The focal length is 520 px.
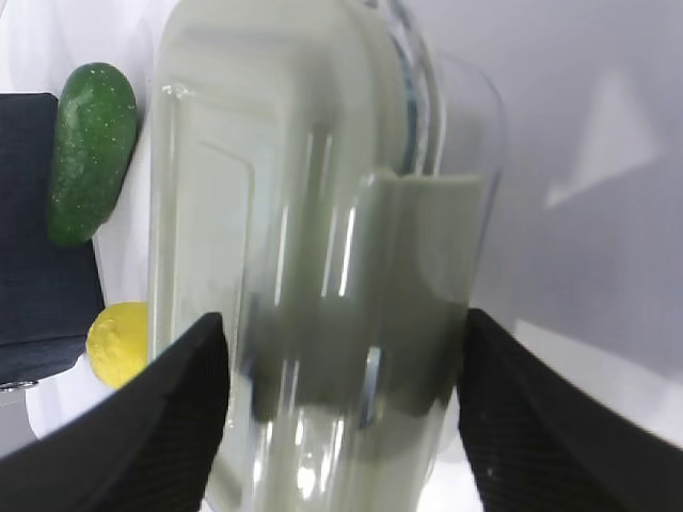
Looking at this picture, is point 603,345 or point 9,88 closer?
point 603,345

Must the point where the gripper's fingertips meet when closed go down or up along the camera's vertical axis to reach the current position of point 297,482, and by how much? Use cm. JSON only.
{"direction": "down", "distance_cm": 2.5}

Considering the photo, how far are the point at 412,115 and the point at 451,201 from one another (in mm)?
17

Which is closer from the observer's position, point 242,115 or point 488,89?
point 242,115

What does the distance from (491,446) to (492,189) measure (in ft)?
0.209

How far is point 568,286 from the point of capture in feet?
0.393

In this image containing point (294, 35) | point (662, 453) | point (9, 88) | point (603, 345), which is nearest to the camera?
point (662, 453)

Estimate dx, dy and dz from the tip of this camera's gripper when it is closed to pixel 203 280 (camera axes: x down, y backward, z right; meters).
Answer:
(-0.014, -0.012, -0.034)

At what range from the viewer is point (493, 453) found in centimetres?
9.5

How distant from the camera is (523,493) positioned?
0.265 ft

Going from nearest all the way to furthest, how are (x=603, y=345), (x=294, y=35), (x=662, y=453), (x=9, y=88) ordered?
(x=662, y=453) < (x=294, y=35) < (x=603, y=345) < (x=9, y=88)

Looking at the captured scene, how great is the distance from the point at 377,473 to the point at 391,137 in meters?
0.066

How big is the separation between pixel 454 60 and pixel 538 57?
0.025 m

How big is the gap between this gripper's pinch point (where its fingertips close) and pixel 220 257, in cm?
3.5

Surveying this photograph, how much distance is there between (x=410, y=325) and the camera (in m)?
0.095

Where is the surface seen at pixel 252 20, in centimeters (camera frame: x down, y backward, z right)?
(-4.3, -10.5, -1.8)

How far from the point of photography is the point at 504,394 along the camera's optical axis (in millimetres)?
89

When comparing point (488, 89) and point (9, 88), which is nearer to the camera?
point (488, 89)

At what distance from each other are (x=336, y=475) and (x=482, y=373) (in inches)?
1.36

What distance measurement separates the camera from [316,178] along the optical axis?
3.60 inches

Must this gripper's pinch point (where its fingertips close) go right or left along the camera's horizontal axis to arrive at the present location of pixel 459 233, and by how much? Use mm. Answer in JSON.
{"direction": "right", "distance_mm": 22}

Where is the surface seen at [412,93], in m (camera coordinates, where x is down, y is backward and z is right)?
(-0.023, -0.085, 0.011)

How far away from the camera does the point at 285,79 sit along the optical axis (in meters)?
0.094

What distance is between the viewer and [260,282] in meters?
0.107

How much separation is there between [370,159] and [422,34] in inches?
3.07

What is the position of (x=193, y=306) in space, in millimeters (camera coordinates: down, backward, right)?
(19, -139, -40)

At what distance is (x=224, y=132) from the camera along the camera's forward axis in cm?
11.6
